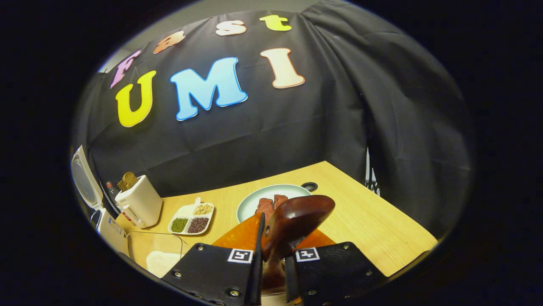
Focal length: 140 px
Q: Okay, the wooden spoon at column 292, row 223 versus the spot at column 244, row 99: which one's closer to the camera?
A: The wooden spoon at column 292, row 223
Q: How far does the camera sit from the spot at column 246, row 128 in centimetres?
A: About 57 cm
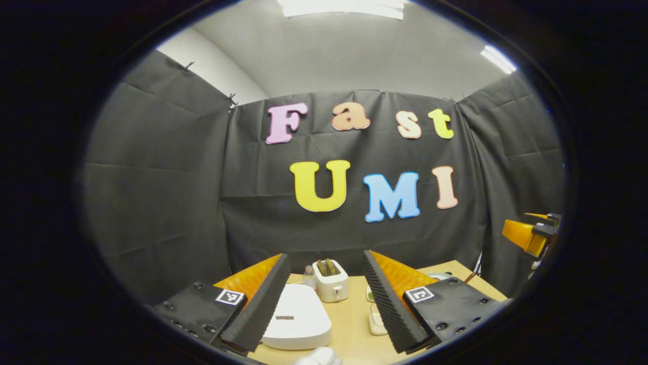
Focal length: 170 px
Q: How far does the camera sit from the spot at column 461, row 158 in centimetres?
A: About 88 cm
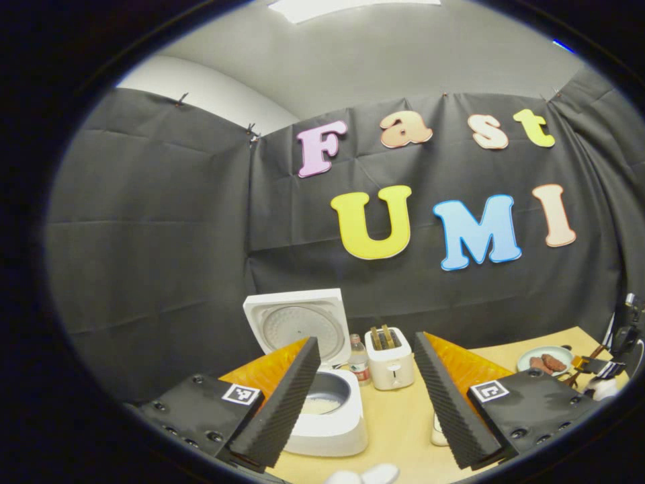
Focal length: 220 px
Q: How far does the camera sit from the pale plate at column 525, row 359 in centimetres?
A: About 35 cm
